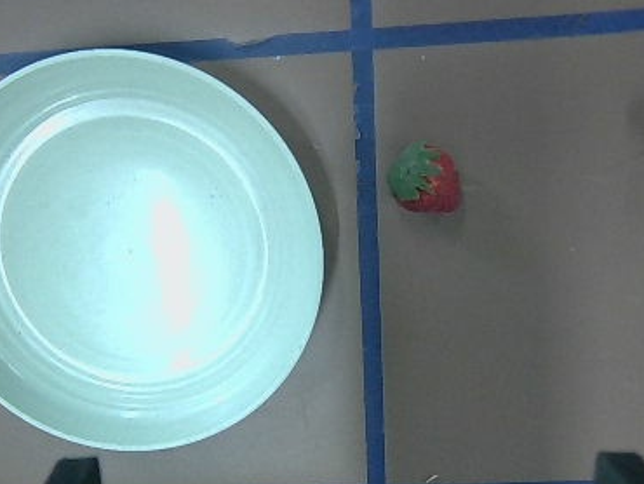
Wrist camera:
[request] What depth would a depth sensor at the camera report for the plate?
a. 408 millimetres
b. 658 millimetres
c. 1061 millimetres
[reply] a
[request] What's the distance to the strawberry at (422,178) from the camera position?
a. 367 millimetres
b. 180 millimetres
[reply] a
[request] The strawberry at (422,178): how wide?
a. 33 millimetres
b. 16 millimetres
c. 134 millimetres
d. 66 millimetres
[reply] a
